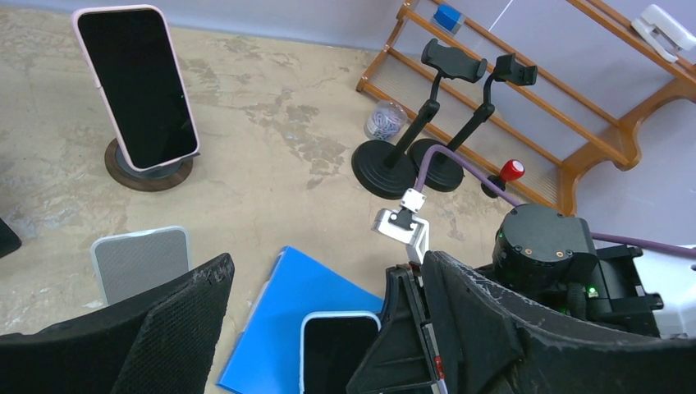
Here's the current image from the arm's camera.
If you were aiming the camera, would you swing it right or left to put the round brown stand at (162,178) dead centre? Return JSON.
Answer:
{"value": "left"}
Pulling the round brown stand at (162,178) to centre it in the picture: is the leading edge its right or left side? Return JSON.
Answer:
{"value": "right"}
